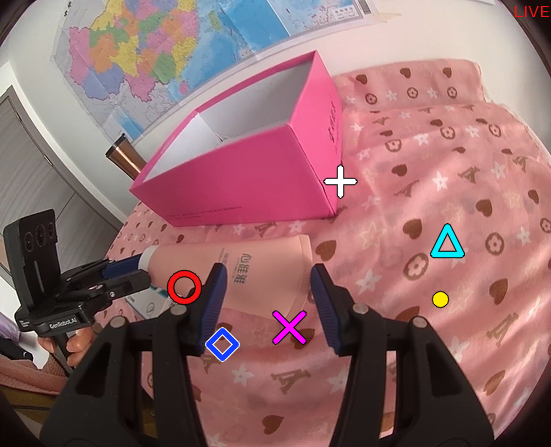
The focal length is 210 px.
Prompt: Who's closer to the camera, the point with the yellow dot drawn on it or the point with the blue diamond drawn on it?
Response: The point with the yellow dot drawn on it sits closer.

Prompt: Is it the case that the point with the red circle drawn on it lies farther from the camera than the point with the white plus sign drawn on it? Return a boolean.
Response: False

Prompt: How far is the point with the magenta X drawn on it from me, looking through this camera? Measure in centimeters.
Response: Depth: 14.8 cm.

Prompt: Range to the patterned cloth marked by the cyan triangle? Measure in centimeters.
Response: It's about 11.8 cm away.

